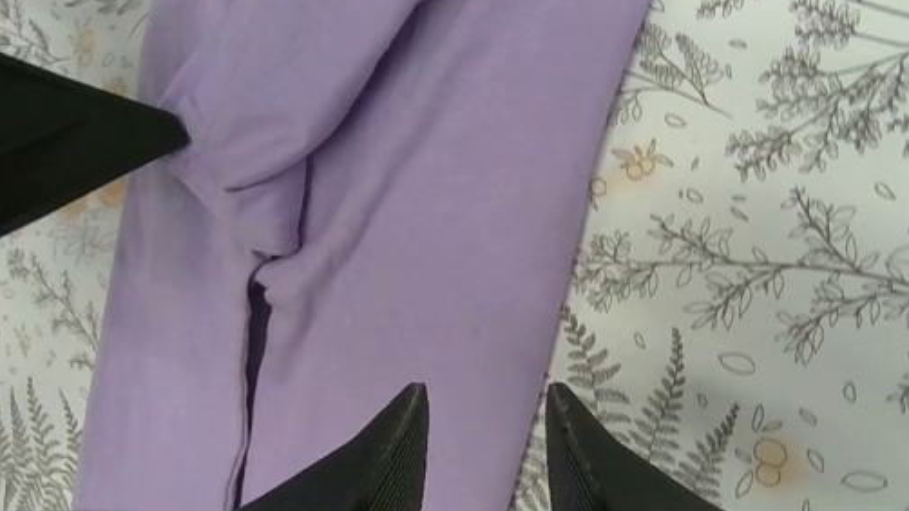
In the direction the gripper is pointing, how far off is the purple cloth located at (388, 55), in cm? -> 15cm forward.
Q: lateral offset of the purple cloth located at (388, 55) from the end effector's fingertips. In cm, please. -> About 4cm to the left, I think.
